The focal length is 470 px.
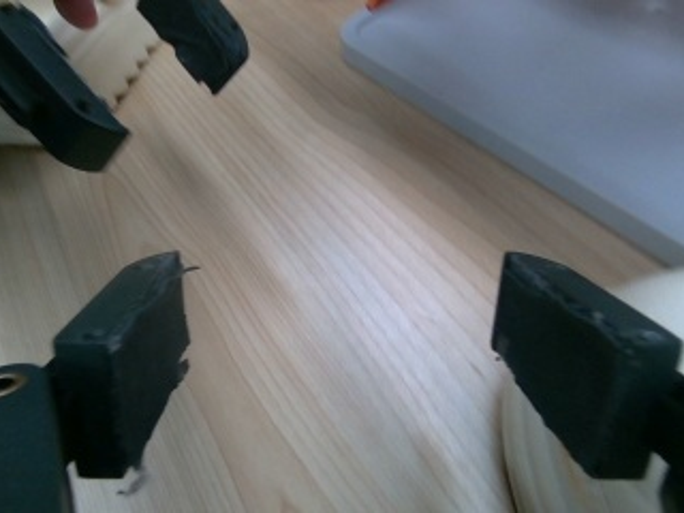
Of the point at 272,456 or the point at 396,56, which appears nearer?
the point at 272,456

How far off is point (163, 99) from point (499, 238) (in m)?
0.20

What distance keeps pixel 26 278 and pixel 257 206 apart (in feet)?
0.37

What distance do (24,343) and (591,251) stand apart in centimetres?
23.8

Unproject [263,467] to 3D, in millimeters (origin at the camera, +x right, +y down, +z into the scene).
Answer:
(-27, 72, 156)

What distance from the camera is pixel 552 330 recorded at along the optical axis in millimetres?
83

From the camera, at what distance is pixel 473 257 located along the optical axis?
0.20 metres

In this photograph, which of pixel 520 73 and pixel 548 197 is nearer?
pixel 548 197

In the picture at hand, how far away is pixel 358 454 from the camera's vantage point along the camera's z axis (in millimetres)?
157

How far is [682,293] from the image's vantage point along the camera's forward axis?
0.379ft

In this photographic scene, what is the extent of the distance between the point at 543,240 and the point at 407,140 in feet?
0.27

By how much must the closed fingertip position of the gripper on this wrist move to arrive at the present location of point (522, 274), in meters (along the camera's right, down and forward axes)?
(0.035, -0.003, -0.021)

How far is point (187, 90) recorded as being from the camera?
0.27 metres

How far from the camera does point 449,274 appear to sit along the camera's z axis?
192mm

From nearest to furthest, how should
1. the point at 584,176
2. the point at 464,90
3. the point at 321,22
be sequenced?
the point at 584,176 < the point at 464,90 < the point at 321,22

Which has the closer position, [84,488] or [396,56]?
[84,488]

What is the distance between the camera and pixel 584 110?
224 millimetres

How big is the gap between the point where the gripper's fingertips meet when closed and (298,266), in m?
0.09

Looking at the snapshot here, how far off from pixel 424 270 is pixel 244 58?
10.6 centimetres

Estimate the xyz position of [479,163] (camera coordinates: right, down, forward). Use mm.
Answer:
(64, -43, 222)

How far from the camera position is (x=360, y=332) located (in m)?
0.18

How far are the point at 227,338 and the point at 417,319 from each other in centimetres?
7.5

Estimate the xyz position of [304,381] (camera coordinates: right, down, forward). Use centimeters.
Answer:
(-1.4, 4.6, 17.1)

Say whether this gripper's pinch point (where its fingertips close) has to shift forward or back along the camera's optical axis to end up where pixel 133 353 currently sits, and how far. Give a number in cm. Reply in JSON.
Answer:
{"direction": "back", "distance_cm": 4.4}

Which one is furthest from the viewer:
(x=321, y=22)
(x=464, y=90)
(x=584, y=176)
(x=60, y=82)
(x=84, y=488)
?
(x=321, y=22)

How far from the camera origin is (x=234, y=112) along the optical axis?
10.09 inches

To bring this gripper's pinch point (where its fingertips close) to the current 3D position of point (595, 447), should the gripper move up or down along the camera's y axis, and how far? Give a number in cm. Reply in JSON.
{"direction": "down", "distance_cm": 2.3}
